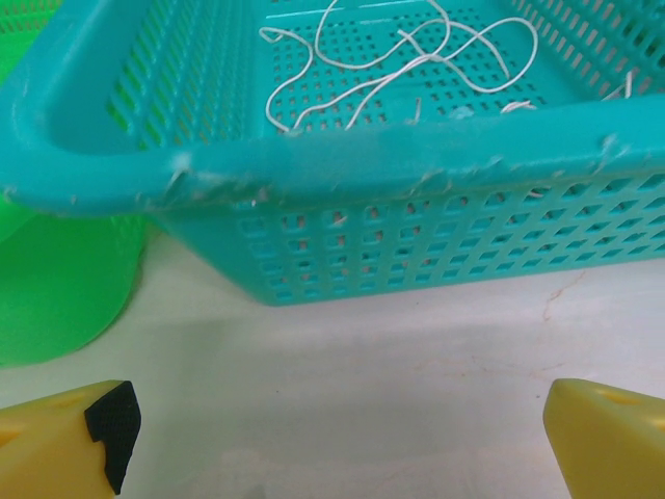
right of the claw: the teal basket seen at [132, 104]? Reply YES or NO.
NO
depth from camera for the teal basket
Give it in centimetres.
12.3 cm
What vertical offset, in the gripper frame, lies between the teal basket and the gripper's approach axis in centimetres?
5.8 cm up
